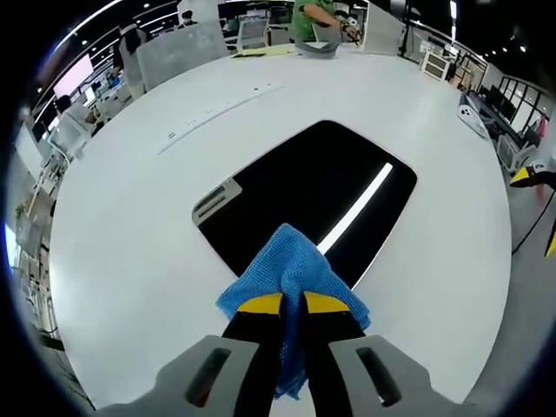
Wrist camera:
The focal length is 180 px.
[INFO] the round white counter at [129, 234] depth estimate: 0.17 m.
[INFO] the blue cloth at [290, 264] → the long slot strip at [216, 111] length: 0.31 m.
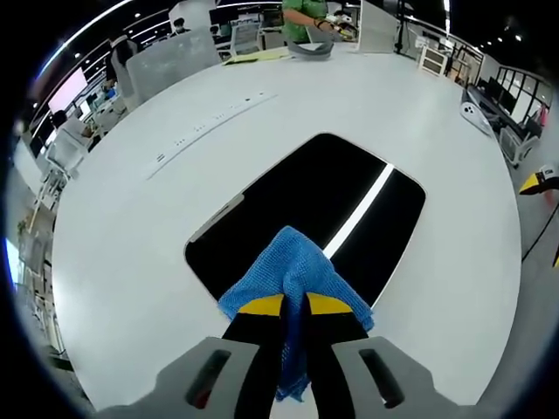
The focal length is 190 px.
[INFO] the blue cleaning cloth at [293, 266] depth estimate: 0.12 m.
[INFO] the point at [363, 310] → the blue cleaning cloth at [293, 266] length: 0.06 m.
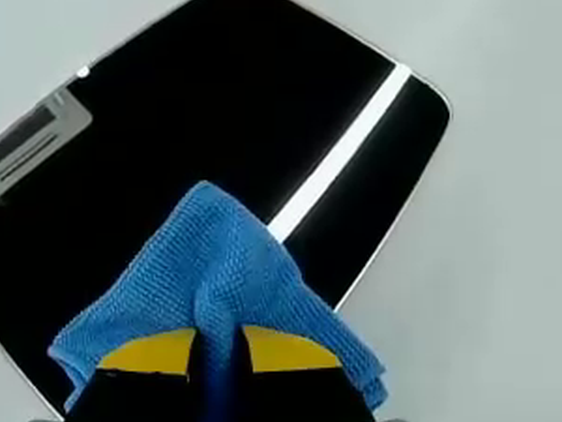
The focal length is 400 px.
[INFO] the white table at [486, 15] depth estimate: 0.26 m.
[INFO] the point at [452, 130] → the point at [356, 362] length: 0.14 m.
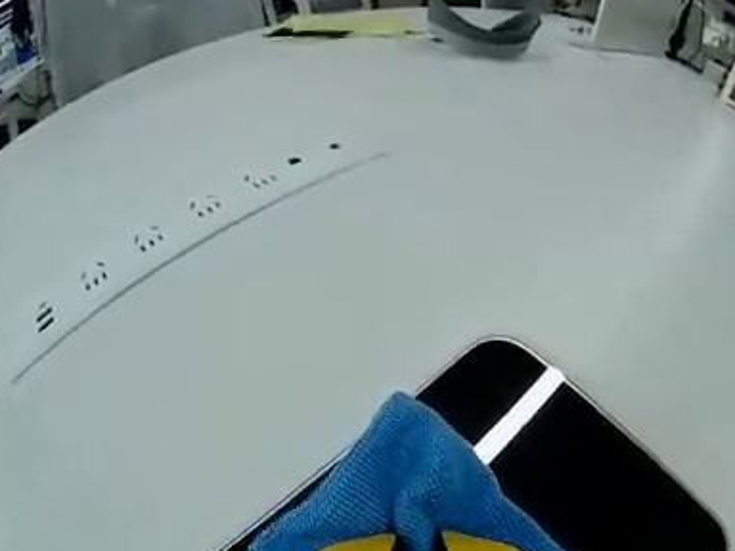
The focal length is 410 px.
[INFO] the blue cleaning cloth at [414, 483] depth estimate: 0.11 m.
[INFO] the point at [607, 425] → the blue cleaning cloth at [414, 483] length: 0.10 m.
